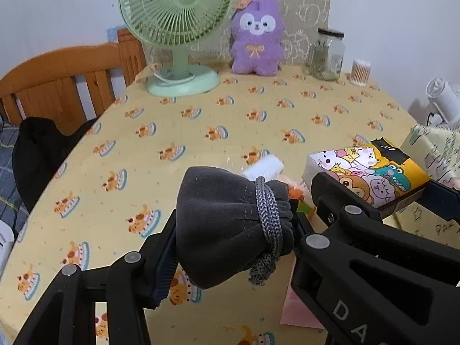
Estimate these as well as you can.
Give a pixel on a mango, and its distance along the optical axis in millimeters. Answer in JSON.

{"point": null, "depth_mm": null}

